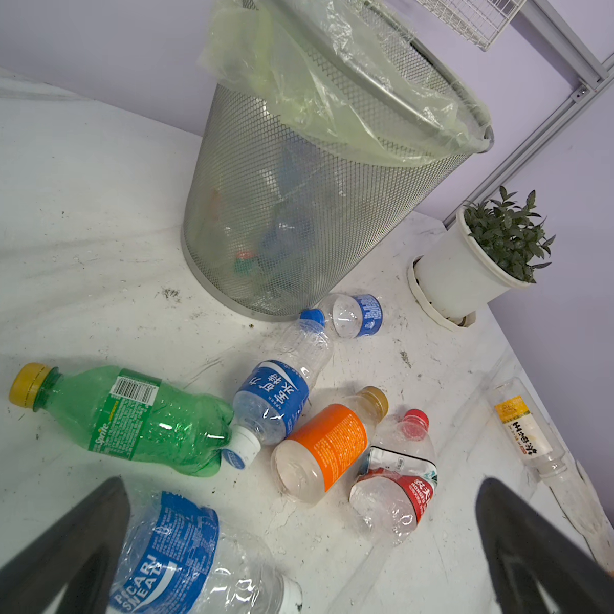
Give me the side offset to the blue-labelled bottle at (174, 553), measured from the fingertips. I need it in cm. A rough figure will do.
left by 8

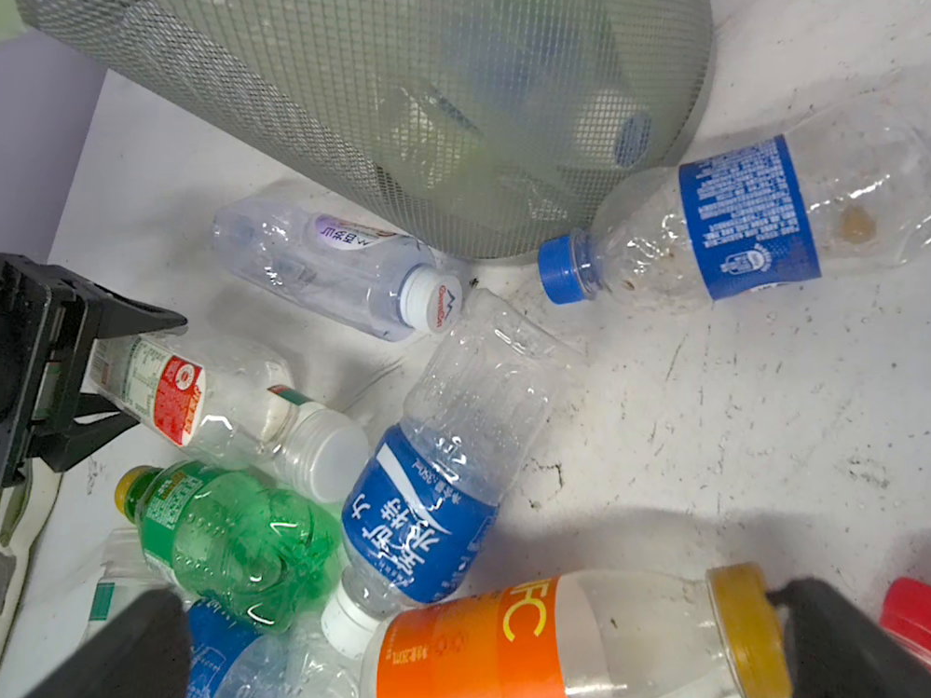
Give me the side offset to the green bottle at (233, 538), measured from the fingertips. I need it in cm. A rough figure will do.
left by 12

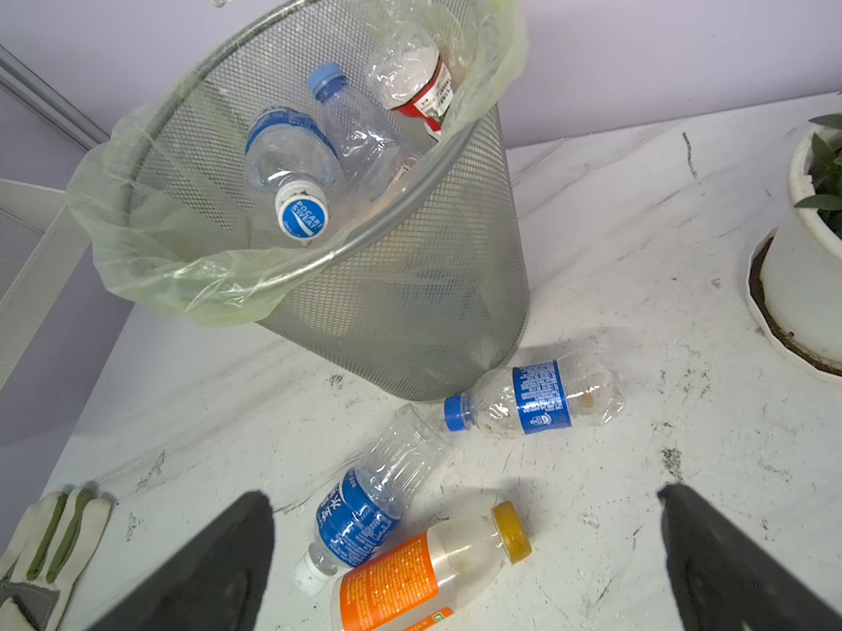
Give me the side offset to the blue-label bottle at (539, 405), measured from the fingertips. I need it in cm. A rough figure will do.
right by 7

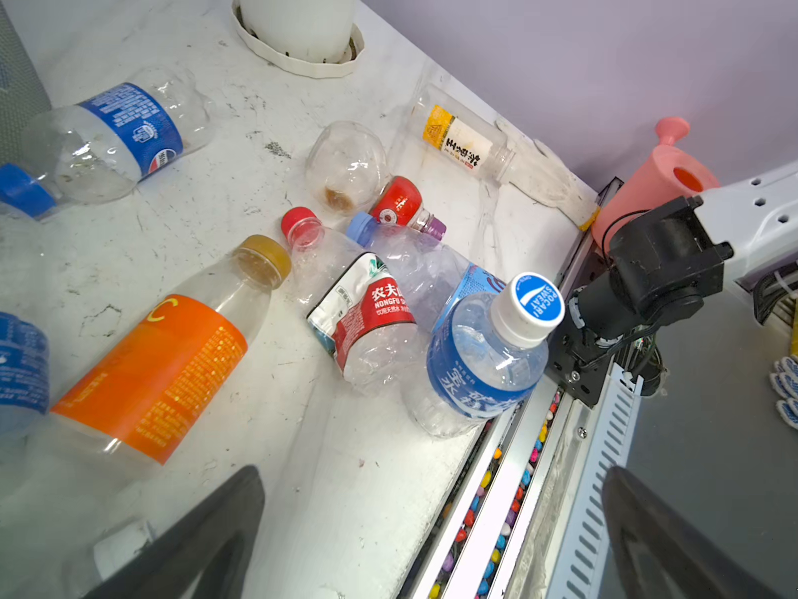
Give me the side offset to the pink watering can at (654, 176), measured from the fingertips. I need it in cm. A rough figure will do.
right by 27

